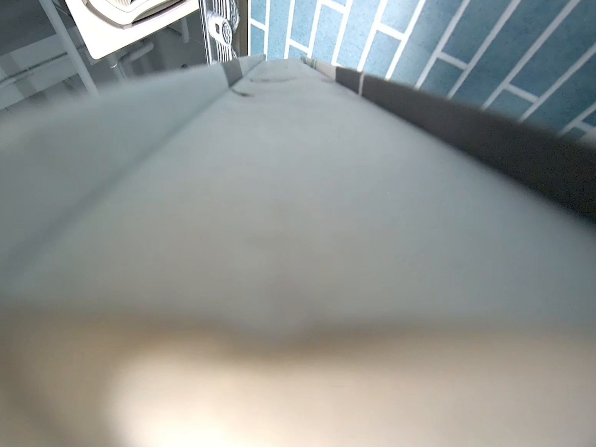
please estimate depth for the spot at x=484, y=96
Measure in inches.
13.6 in
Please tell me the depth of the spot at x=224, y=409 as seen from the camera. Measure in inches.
2.5 in
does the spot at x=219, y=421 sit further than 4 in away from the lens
no
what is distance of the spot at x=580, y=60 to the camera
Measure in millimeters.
289 mm
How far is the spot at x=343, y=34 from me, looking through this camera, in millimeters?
379 mm
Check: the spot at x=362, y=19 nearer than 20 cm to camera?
no
